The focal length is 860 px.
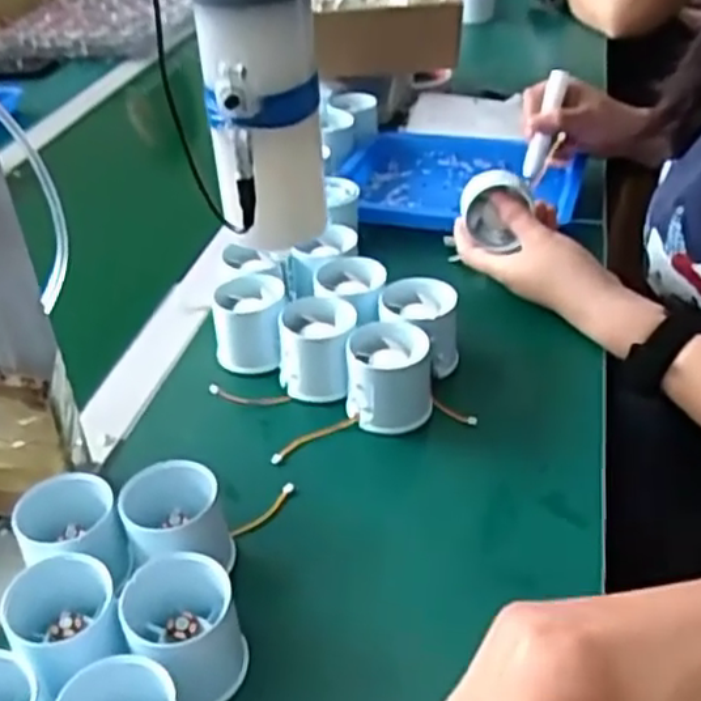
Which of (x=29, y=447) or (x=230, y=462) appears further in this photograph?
(x=230, y=462)

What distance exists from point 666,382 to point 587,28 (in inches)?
38.49

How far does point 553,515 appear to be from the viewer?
0.496 m

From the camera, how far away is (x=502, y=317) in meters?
0.651

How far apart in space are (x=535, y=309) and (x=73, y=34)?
1.067 meters

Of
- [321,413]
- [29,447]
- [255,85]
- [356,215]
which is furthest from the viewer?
[356,215]

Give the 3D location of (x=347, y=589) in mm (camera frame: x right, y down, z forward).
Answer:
(-2, 127, 465)

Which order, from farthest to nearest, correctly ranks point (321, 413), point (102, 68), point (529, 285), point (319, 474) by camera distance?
point (102, 68) → point (529, 285) → point (321, 413) → point (319, 474)

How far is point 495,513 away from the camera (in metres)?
0.501

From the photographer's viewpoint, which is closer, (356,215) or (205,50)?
(205,50)

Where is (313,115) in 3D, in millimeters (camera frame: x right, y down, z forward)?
(-18, -113, 407)

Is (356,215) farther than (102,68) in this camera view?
No

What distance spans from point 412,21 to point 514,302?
48.5 centimetres

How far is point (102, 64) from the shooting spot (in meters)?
1.350

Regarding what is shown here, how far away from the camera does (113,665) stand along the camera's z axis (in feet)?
1.204

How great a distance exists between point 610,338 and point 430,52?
1.981 ft

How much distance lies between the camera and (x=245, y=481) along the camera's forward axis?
0.518 meters

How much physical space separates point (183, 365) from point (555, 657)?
16.26 inches

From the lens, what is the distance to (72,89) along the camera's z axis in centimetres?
127.4

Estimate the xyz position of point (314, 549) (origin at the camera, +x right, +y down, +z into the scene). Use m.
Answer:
(-0.020, 0.110, 0.480)

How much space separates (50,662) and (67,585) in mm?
50

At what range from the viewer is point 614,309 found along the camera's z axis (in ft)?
1.979

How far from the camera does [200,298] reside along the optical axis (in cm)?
69.6
